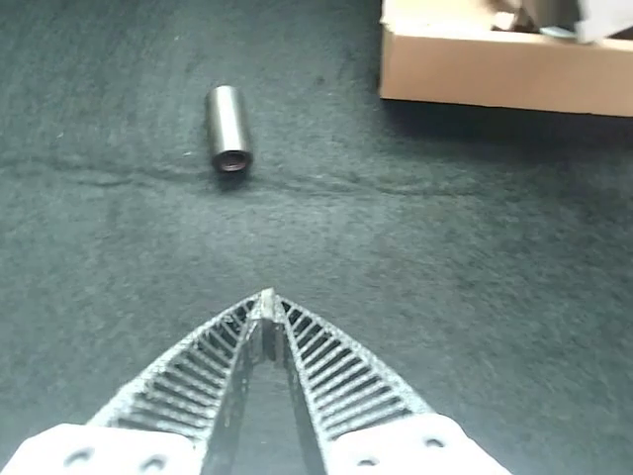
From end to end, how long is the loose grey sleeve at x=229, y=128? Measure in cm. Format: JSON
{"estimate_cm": 3.7}

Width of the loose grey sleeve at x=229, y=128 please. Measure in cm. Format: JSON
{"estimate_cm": 1.6}

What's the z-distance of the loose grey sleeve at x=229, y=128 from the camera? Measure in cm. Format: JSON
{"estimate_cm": 18.1}

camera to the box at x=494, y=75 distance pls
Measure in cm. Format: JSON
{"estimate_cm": 18.4}

